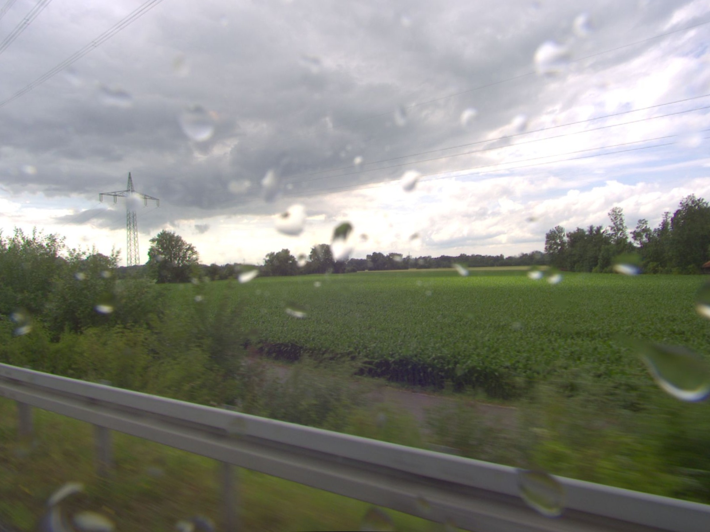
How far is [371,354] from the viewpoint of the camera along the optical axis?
2353 centimetres

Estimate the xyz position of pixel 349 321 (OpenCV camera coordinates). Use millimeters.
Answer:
(-485, 4360, 35493)

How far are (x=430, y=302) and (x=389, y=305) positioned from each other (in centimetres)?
692

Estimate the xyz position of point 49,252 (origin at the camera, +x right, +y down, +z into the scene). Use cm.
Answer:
(-1129, -50, 1581)

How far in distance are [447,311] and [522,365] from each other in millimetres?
23528

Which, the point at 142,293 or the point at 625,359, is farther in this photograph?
the point at 625,359

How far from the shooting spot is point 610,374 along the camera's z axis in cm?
1802

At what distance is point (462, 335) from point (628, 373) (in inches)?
435

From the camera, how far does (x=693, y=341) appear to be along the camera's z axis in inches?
932

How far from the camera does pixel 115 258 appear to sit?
13932 millimetres

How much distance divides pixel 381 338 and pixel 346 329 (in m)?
6.10

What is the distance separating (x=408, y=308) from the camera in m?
46.2

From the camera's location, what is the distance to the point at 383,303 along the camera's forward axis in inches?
2058

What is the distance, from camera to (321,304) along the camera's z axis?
54.0 meters

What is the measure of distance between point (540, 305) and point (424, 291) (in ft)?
105

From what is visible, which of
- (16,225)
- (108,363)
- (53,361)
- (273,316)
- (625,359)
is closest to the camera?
(108,363)

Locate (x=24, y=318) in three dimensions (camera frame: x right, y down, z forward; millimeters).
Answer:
(-9691, 1470, 12499)

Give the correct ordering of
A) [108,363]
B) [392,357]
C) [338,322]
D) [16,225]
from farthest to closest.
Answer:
[338,322], [392,357], [16,225], [108,363]

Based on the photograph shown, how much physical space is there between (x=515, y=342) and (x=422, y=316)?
15316 millimetres

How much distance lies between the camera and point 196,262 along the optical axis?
10357 millimetres

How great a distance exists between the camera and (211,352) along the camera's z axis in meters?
10.0

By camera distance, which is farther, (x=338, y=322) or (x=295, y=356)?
(x=338, y=322)

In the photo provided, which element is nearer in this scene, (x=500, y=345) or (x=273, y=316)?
(x=500, y=345)
